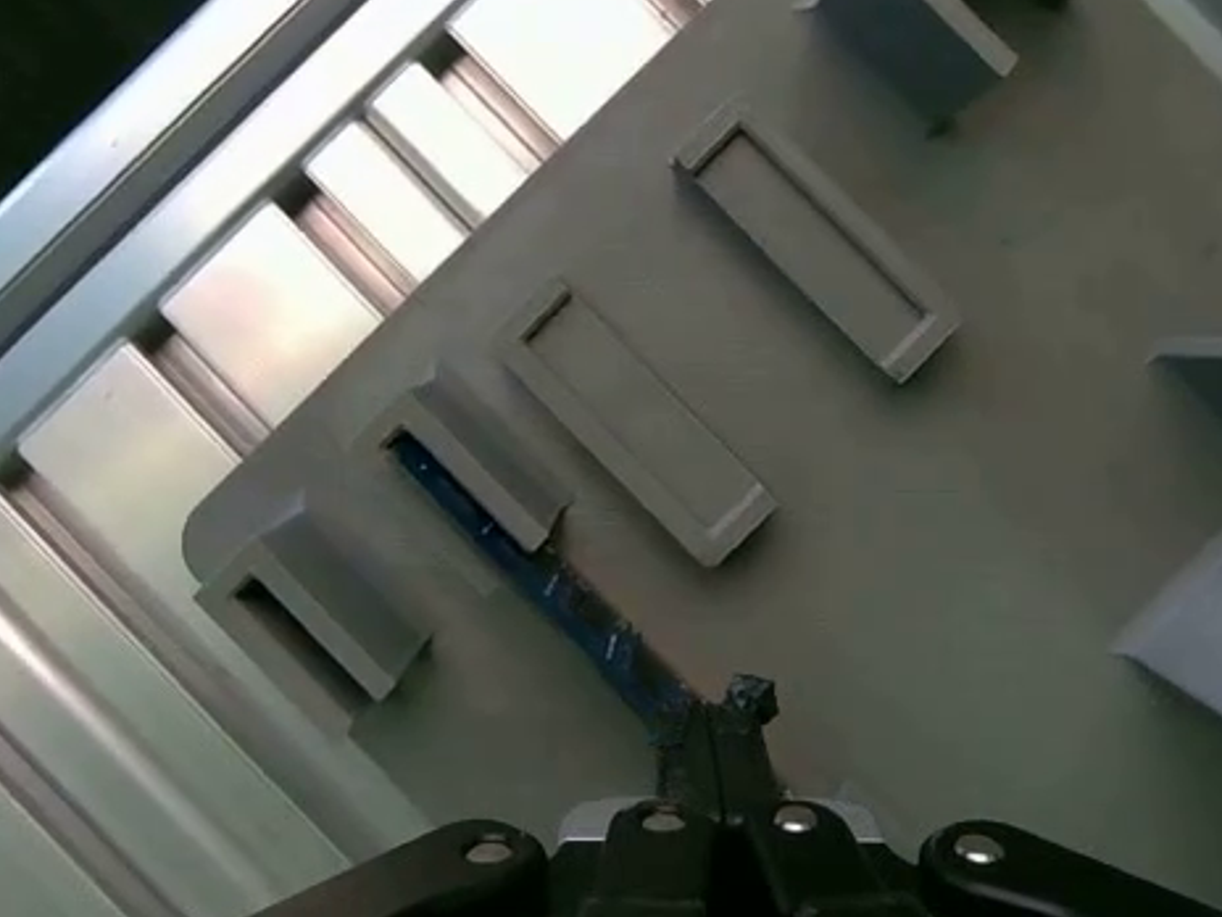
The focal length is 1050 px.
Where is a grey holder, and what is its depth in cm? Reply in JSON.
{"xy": [849, 270], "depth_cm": 18.8}
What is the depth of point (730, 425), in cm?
19.6
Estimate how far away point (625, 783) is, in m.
0.196
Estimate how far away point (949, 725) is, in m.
0.197
